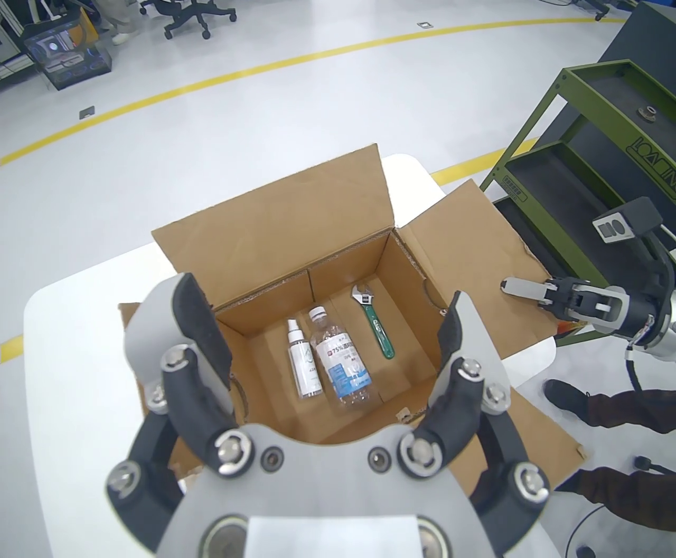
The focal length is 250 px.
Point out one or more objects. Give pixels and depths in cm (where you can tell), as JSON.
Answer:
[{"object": "green-handled wrench", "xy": [374, 319], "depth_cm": 44.4}, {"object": "larger clear bottle", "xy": [340, 364]}, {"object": "small spray bottle", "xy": [301, 360], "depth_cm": 40.5}]

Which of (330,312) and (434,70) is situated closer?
(330,312)

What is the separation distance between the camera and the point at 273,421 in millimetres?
374

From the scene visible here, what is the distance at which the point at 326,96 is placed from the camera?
1663 mm

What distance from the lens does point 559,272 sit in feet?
3.336

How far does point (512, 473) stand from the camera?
6.3cm

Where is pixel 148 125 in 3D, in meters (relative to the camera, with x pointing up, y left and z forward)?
(0.996, 1.162, 1.543)

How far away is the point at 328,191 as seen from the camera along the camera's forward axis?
29.3 cm

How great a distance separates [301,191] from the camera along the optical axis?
0.283 m

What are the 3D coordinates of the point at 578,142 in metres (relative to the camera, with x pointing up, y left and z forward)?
(0.519, -0.940, 0.871)

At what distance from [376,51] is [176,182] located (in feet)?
5.897

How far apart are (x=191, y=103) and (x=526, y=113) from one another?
2.308 m

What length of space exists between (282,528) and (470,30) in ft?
10.804

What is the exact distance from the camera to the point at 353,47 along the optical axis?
6.166ft

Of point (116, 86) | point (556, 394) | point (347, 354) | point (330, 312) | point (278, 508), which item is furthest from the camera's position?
point (116, 86)

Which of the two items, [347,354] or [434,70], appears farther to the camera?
[434,70]

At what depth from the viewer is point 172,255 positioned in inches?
10.28

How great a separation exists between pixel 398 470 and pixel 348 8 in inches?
127.64
